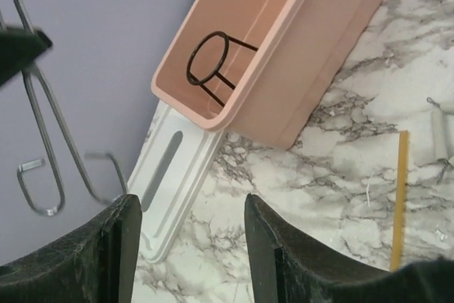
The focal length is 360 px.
[request] What side-to-side motion aligns the claw with the amber rubber tube near (397,228)?
[reply] right by 7.8in
[request] Can you see if the pink plastic tub near (294,5) is left of the fingertips? Answer yes or no.
[reply] no
[request] How far ahead, along the approach direction, is the amber rubber tube near (397,228) from the gripper fingers?
[reply] 3.5in
[request] find the forward offset of the pink plastic tub near (294,5) from the fingertips along the tool axis
[reply] 10.8in
